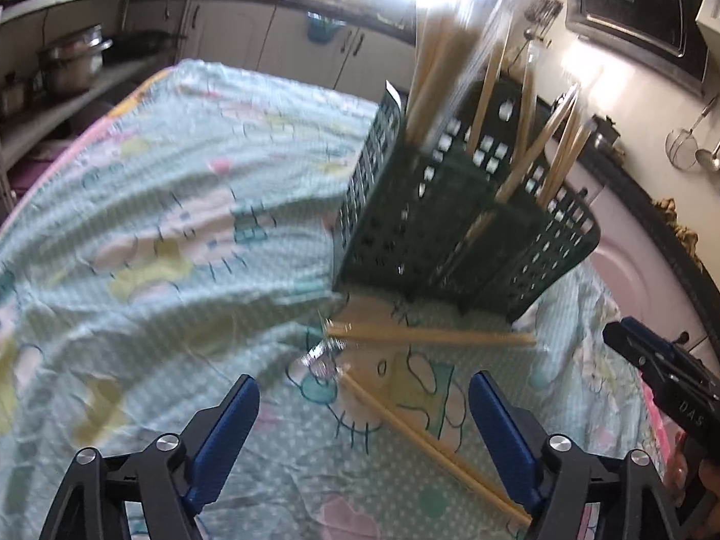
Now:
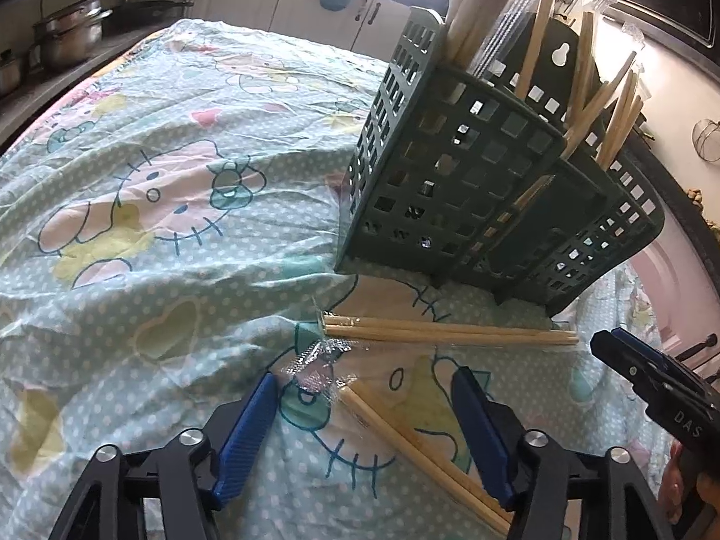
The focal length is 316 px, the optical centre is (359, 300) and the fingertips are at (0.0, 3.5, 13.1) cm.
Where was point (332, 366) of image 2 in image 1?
[334, 359]
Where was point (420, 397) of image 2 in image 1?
[400, 381]
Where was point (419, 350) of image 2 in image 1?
[397, 347]
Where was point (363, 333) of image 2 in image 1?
[355, 335]
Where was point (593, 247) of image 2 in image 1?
[538, 264]
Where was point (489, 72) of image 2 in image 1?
[447, 130]
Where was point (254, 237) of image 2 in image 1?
[271, 266]
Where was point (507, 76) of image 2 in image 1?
[462, 132]
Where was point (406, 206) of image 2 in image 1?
[383, 242]
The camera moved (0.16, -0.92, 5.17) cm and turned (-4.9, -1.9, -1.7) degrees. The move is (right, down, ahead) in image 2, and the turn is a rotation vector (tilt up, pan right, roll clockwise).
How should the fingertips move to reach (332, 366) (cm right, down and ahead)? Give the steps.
In image 1: (334, 359)
Lens distortion: small
Without the rotation = (334, 359) rotated by (4.9, 1.9, 1.7) degrees = (343, 331)
Parallax in y = 331 - 366 = -35 px
Pixels from centre = 331 - 300 = 31 px
Depth = (focal length × move down - pixels from centre × move ahead) / parallax = (316 × (-0.92) - 31 × 5.17) / (-35) = (-290.72 - 160.27) / (-35) = -450.99 / (-35) = 12.9 cm
Right of the camera = (x - centre x) × depth / focal length = (332 - 359) × 12.9 / 316 = -1.1 cm
Down from the camera = (y - centre y) × depth / focal length = (366 - 300) × 12.9 / 316 = 2.7 cm
Offset = (right, down, depth) - fingertips = (-1.1, 2.7, 12.9) - (0.0, 3.5, 13.1) = (-1.1, -0.8, -0.2) cm
Between the fingers? yes
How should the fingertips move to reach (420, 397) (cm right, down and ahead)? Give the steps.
In image 1: (400, 381)
Lens distortion: small
Without the rotation = (400, 381) rotated by (4.9, 1.9, 1.7) degrees = (408, 354)
Parallax in y = 354 - 397 = -43 px
Pixels from centre = 354 - 300 = 54 px
Depth = (focal length × move down - pixels from centre × move ahead) / parallax = (316 × (-0.92) - 54 × 5.17) / (-43) = (-290.72 - 279.18) / (-43) = -569.9 / (-43) = 13.3 cm
Right of the camera ≈ 2.7 cm
Down from the camera ≈ 4.3 cm
Offset = (right, down, depth) - fingertips = (2.7, 4.3, 13.3) - (0.0, 3.5, 13.1) = (2.7, 0.8, 0.2) cm
Between the fingers? maybe
